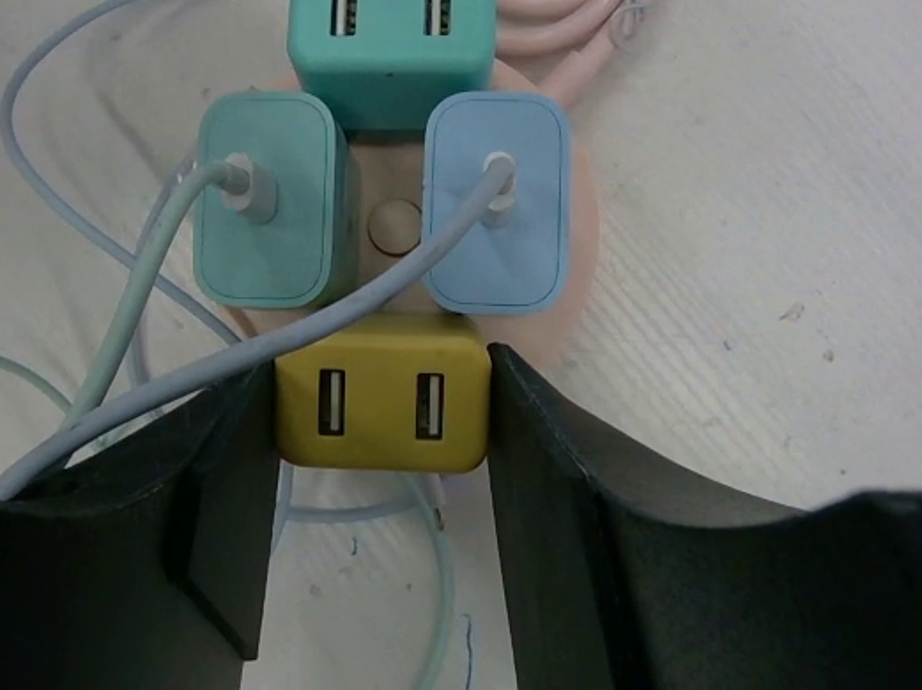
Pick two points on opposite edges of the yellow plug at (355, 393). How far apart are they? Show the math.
True size ~ 3.9 cm
Edge pixels: (276, 393), (489, 393)
Apparent size = 489 - 276 = 213 px
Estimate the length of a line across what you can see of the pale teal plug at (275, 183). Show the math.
True size ~ 4.2 cm
Edge pixels: (275, 92), (275, 306)
Apparent size = 306 - 92 = 214 px
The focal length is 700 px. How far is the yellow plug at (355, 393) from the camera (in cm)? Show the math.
Distance = focal length * true size / apparent size = 700 * 3.9 / 213 = 12.8 cm
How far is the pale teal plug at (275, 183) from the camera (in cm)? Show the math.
Distance = focal length * true size / apparent size = 700 * 4.2 / 214 = 13.7 cm
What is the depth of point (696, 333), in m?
0.196
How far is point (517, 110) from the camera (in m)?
0.131
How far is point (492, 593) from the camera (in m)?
0.199
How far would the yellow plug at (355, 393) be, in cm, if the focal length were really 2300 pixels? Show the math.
Distance = focal length * true size / apparent size = 2300 * 3.9 / 213 = 42.1 cm
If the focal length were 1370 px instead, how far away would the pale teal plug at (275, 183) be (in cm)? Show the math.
Distance = focal length * true size / apparent size = 1370 * 4.2 / 214 = 26.9 cm
